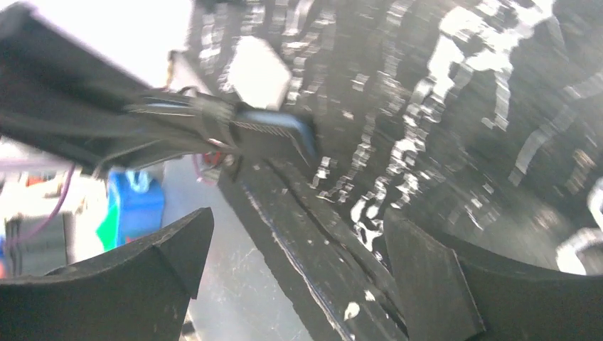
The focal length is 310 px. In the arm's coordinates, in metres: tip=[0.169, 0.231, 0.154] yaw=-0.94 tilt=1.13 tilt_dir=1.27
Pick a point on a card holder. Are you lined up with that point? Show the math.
Card holder: at (261, 73)
Spot straight below the gripper: (443, 190)
Offset right in the image ≈ -0.232 m
Offset up in the image ≈ 0.135 m
Image right, in the arm's axes = (cos(yaw), sin(yaw)) = (cos(-0.94), sin(-0.94)) = (0.590, -0.808)
Image up, in the arm's axes = (-sin(yaw), cos(yaw)) = (0.808, 0.590)
Move = offset right × image right + offset up × image up = -0.232 × (0.590, -0.808) + 0.135 × (0.808, 0.590) = (-0.028, 0.267) m
Goal = tip + move = (0.169, 0.231) + (-0.028, 0.267) = (0.141, 0.498) m
Distance to move = √((-0.028)² + 0.267²) = 0.268 m
Lined up (within 0.02 m)? 0.268 ≥ 0.02, so no
